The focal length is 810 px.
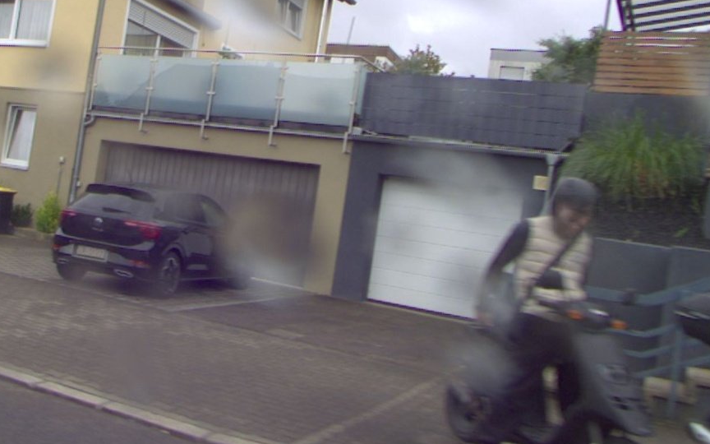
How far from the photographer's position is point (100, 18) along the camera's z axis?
16.3m

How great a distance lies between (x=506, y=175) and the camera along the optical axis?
44.0ft

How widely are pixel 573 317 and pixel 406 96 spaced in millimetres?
9709

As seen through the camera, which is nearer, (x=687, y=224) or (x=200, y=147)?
(x=687, y=224)

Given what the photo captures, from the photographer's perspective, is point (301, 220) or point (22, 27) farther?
point (22, 27)

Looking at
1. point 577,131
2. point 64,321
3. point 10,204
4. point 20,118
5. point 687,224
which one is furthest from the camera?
point 20,118

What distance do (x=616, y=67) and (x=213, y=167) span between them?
23.3ft

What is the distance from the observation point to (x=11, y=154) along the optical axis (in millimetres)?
17264

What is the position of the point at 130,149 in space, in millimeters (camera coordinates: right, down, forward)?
(-4626, -1449, 16234)

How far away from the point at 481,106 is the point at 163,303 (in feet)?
20.7

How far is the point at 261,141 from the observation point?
14937 mm

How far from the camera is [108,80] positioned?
1635 cm

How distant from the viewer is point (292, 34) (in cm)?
2534

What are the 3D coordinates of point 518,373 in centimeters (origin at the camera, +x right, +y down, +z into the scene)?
(93, 86, 513)

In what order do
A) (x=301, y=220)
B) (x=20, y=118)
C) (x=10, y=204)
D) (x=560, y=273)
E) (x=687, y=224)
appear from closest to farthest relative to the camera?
(x=560, y=273)
(x=687, y=224)
(x=301, y=220)
(x=10, y=204)
(x=20, y=118)

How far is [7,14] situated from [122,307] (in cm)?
1103

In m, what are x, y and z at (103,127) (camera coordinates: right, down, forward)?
(-5.21, -1.90, 16.18)

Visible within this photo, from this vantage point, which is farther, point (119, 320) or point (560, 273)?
point (119, 320)

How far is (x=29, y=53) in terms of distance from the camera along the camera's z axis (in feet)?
55.3

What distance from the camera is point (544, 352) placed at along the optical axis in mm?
5076

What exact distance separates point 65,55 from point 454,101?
8293mm

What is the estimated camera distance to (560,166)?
1311 centimetres

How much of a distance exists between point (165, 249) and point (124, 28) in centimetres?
855
